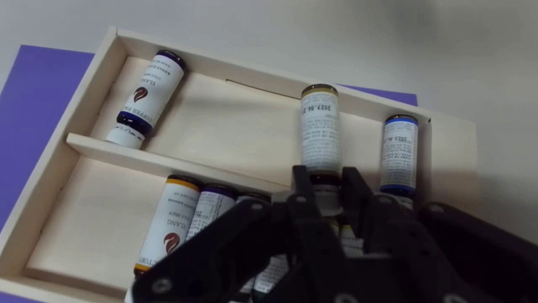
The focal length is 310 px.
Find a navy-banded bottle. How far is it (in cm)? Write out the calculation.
Position in the image: (153, 90)
Opposite edges: (120, 145), (176, 54)
Size in the image = sqrt((176 - 120)^2 + (145 - 54)^2) = 107 px
Physical size ≈ 7.7 cm
Depth = focal length * physical size / size in the image = 310 * 7.7 / 107 = 22.3 cm
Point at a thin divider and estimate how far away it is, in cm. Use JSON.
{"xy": [176, 166], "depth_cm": 19.8}
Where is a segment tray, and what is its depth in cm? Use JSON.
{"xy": [251, 75], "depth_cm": 23.9}
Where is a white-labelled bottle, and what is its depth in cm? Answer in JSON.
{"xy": [321, 130], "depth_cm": 18.1}
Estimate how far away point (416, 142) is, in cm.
23.1
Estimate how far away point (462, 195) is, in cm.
21.5
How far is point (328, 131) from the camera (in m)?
0.181
